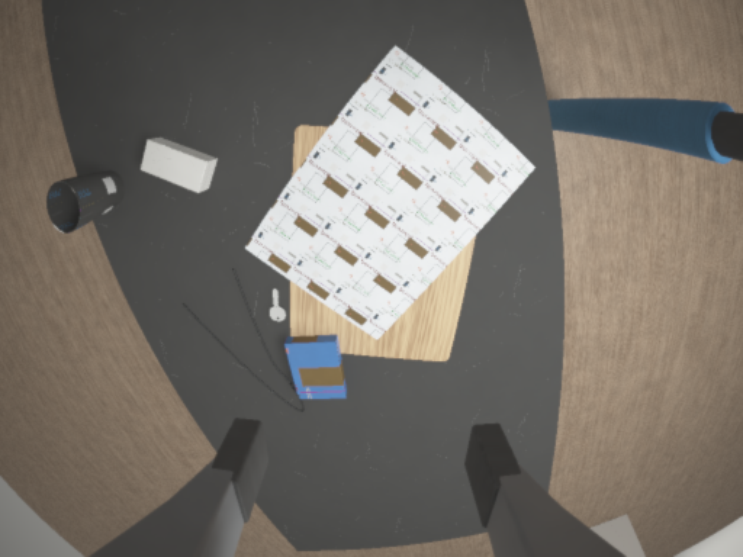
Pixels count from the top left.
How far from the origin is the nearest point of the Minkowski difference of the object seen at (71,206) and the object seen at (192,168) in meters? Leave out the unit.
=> 0.053
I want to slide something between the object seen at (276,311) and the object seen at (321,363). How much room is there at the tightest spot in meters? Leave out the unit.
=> 0.026
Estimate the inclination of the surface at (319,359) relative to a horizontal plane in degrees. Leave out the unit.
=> 0
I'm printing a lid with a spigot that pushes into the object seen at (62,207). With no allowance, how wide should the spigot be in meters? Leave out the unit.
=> 0.061
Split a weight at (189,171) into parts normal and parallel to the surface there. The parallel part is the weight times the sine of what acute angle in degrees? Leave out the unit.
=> 0
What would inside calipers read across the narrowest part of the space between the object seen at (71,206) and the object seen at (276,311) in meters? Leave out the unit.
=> 0.245
